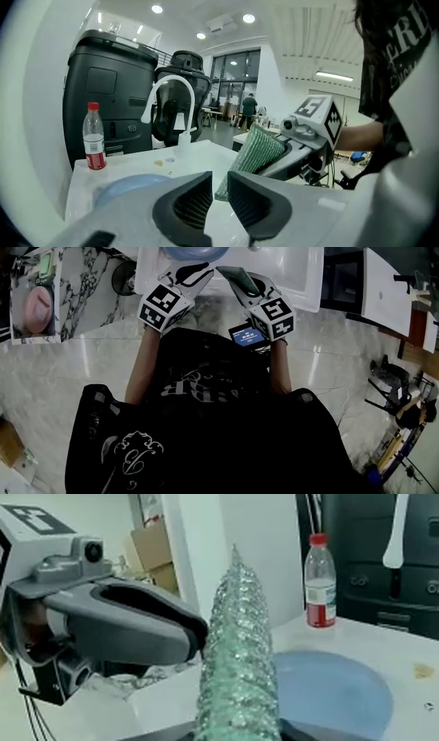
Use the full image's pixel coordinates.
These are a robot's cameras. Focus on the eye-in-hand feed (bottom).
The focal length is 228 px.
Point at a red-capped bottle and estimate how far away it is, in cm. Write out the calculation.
Location: (319, 584)
Edges: (319, 532), (319, 628)
Size in the image = 628 - 532 = 96 px
Physical size: about 19.8 cm
Distance from the camera = focal length * physical size / size in the image = 228 * 19.8 / 96 = 47.0 cm
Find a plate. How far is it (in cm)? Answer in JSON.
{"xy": [335, 692], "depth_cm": 36.2}
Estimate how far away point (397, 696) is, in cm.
31.6
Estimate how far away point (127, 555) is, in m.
1.60
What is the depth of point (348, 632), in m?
0.48
